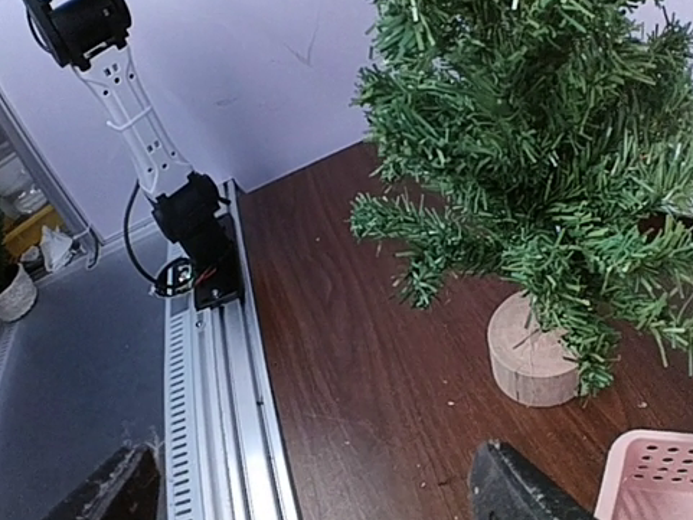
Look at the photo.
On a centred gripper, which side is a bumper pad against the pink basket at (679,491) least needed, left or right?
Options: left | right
left
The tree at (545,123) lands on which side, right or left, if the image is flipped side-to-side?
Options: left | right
left
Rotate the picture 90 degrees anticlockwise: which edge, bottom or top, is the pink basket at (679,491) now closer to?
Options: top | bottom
top
